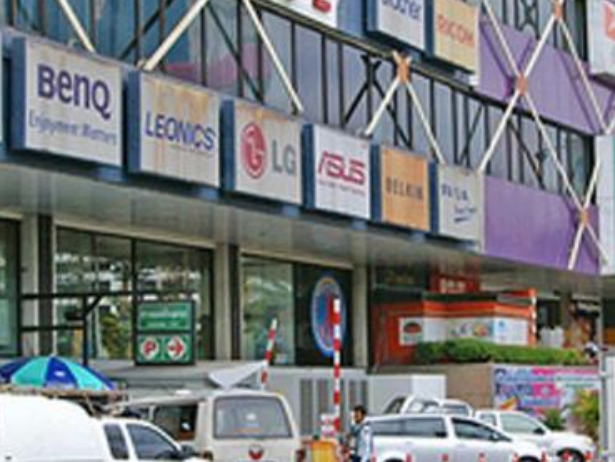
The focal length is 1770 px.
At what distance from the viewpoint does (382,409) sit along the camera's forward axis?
143ft

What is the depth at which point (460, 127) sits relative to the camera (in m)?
44.1

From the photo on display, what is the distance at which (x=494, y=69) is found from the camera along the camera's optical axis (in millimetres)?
45995

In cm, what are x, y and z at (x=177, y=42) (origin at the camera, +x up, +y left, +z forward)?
(348, 240, 3291)

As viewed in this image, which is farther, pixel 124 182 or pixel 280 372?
pixel 280 372

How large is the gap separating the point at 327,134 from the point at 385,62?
4542mm

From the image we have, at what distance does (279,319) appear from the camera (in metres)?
42.3

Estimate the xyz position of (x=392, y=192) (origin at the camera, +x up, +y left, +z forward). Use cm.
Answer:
(85, -188, 3919)

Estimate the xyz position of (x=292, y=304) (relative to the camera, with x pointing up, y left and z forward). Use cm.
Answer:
(-178, 36, 4290)

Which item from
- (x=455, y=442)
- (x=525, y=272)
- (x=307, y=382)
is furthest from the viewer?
(x=525, y=272)

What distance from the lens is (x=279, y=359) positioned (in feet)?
138

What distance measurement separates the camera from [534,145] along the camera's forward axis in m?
48.2

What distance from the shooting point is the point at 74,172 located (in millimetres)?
29796

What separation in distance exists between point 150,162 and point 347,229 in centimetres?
811

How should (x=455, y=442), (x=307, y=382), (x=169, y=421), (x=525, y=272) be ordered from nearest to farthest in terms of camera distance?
(x=169, y=421) → (x=455, y=442) → (x=307, y=382) → (x=525, y=272)

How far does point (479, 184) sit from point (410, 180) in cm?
380

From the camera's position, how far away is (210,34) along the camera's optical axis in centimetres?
3405

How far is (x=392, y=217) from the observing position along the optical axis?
3909cm

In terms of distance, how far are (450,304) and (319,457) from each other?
14738 mm

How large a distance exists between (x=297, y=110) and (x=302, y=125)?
1.86 feet

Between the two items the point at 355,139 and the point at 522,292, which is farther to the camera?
the point at 522,292

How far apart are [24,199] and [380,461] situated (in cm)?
847
